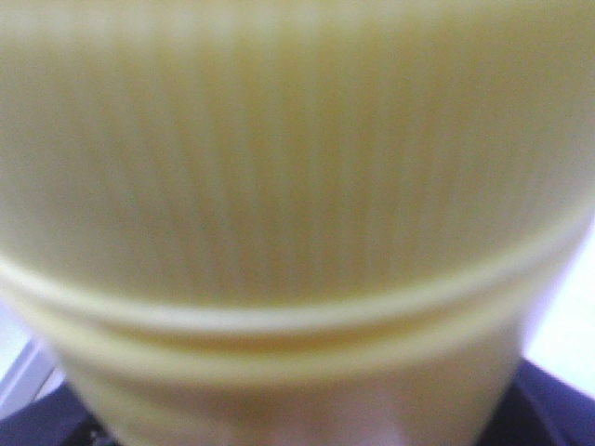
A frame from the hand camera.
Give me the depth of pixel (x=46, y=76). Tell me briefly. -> The depth is 12.9 cm.
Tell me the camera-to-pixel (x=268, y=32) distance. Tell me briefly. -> 13.0 cm or so.
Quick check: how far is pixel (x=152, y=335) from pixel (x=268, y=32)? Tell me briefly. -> My estimate is 9.4 cm.
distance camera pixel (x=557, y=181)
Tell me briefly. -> Around 17.5 cm.
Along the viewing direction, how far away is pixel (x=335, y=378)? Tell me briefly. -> I'd say 10.6 cm.
